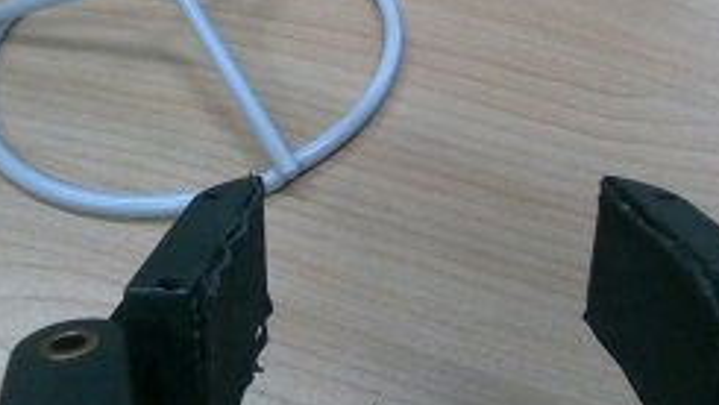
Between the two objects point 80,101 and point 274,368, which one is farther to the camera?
point 80,101

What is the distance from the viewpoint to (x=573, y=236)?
16.1cm

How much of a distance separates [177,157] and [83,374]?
0.402 ft

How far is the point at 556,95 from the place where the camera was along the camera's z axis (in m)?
0.19

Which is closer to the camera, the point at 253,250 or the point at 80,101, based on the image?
the point at 253,250

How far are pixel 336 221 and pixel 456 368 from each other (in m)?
0.05

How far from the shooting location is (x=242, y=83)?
175 millimetres

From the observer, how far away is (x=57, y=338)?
0.07m

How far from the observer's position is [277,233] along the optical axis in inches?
6.43

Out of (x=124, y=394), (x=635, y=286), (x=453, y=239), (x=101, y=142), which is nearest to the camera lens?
(x=124, y=394)

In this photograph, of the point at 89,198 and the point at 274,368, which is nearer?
the point at 274,368

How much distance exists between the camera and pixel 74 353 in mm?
66

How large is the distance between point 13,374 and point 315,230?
104mm

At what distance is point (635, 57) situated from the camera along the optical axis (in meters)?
0.20

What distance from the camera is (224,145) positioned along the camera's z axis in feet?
0.59

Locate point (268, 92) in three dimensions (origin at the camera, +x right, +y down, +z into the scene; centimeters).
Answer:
(-2.7, -3.3, 19.3)

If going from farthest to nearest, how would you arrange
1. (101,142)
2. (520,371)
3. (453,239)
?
(101,142) → (453,239) → (520,371)

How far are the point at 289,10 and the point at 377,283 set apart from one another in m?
0.11

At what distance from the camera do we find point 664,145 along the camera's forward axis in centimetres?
17.7

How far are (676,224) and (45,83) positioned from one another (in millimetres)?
185

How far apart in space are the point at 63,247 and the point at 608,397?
0.13 metres

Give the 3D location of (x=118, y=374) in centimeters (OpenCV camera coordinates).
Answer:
(-2.3, 1.7, 6.3)

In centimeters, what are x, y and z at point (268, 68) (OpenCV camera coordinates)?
(-2.8, -4.2, 20.0)
